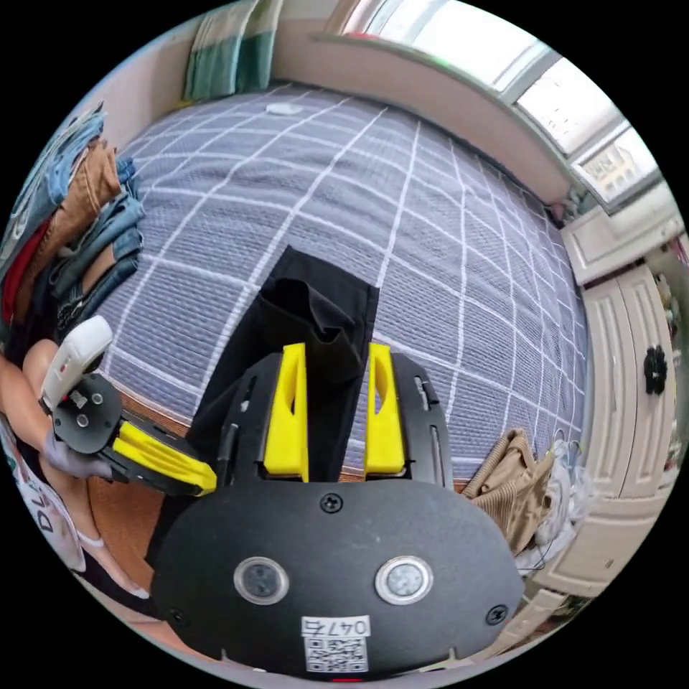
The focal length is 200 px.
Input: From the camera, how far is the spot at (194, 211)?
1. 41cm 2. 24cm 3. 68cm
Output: 2. 24cm
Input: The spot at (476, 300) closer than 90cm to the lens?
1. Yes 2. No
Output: 1. Yes
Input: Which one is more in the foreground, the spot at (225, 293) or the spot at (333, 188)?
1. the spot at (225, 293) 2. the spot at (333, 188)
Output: 1. the spot at (225, 293)
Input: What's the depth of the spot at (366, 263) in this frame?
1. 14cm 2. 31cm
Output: 2. 31cm
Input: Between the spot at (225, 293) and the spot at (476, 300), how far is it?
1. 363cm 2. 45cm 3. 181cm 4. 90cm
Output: 2. 45cm
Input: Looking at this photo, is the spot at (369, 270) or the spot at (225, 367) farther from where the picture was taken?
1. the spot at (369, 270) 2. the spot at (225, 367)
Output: 1. the spot at (369, 270)
